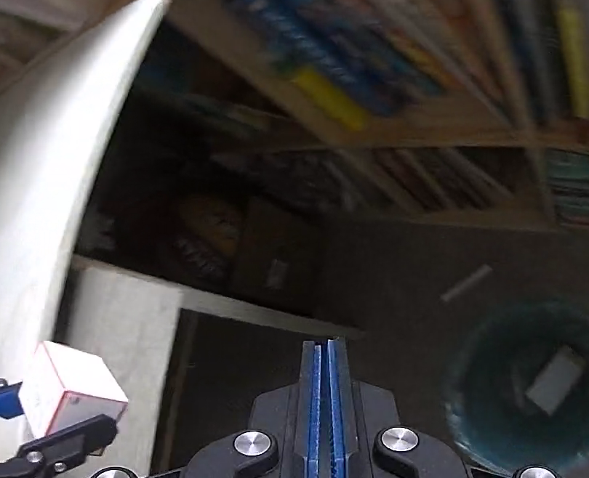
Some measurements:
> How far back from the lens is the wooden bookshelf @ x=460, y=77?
Close to 40.1cm.
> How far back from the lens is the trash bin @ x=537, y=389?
Close to 62.8cm.
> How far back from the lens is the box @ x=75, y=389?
Close to 18.0cm.
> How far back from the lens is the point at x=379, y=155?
Close to 69.9cm.
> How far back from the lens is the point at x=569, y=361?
Close to 60.6cm.
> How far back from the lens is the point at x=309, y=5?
Close to 43.6cm.
